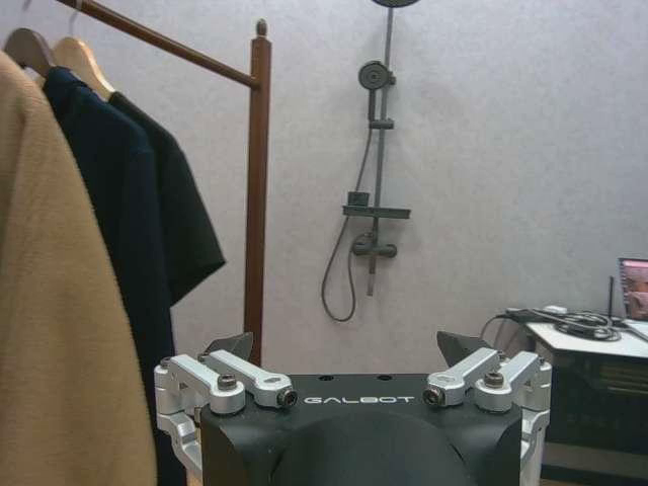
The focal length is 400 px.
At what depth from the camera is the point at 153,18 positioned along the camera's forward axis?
176.2cm

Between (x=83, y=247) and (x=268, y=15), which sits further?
(x=268, y=15)

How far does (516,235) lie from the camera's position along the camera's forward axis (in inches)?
63.94

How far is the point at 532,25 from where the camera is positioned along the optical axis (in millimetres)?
1541

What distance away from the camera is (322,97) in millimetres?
1688

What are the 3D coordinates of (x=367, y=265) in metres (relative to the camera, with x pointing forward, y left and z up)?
(1.723, -0.176, -0.074)

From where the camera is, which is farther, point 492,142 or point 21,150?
point 492,142

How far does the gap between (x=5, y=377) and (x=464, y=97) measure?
1.68 metres

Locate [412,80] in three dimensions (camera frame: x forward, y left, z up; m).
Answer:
(1.628, -0.354, 0.690)

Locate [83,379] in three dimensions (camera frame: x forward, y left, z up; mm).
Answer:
(345, 212, -114)

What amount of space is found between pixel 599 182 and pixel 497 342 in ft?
2.47

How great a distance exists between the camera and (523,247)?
5.331ft

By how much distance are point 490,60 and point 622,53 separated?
0.48 meters

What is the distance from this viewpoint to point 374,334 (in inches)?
68.93

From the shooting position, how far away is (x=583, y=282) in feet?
5.26

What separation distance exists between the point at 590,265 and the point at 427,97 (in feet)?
3.10

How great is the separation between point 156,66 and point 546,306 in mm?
1985

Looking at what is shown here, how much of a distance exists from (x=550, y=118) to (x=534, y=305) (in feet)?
2.47

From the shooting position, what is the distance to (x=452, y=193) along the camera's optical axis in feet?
5.41

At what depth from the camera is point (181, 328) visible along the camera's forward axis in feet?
6.12
